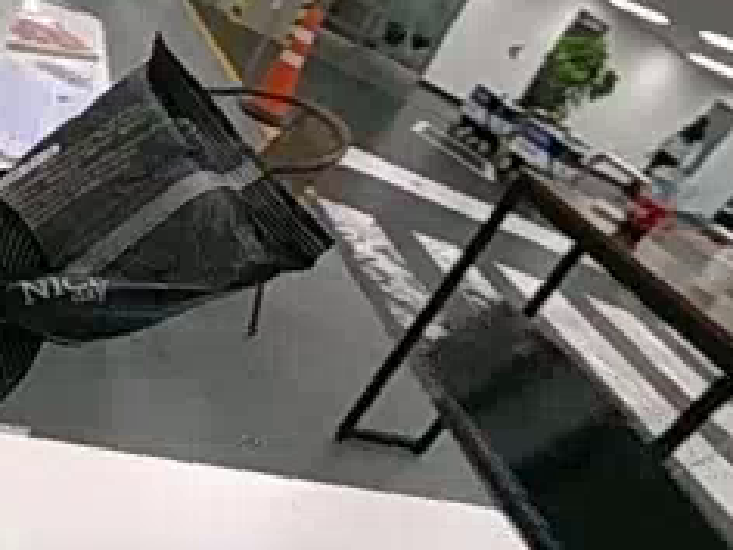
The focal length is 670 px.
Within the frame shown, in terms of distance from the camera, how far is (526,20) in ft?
23.257

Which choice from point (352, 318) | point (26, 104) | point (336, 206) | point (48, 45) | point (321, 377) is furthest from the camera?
point (336, 206)

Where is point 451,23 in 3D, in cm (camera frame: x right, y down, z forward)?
(85.5, -263.8, 738.2)

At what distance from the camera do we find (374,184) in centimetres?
488.6

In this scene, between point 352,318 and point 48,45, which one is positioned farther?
point 352,318

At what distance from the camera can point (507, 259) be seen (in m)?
4.997

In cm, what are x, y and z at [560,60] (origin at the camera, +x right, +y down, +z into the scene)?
(182.3, -206.2, 693.6)

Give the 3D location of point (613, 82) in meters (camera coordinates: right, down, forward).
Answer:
(2.270, -1.805, 6.833)

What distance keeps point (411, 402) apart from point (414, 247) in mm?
1762

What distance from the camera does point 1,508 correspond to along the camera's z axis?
42.1cm

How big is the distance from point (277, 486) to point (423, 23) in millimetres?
7496

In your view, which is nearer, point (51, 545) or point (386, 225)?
point (51, 545)

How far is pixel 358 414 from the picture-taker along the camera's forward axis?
6.703 ft

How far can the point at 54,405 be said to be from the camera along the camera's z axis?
1.554 m

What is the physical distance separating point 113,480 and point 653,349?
490.1 cm

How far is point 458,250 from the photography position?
453.9 cm

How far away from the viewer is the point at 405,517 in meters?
0.661

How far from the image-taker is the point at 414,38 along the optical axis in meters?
7.539

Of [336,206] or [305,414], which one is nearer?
[305,414]

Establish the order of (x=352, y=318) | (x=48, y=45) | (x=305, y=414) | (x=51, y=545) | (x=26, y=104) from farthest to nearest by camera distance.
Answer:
1. (x=352, y=318)
2. (x=305, y=414)
3. (x=48, y=45)
4. (x=26, y=104)
5. (x=51, y=545)

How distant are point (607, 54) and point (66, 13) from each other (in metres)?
6.074

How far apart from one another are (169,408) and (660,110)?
20.267 ft

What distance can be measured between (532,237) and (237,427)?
457.7 cm
